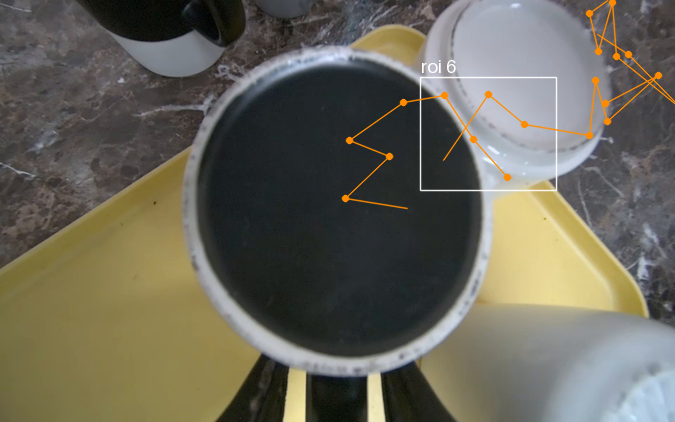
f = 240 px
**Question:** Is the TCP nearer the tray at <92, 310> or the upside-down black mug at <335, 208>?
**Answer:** the upside-down black mug

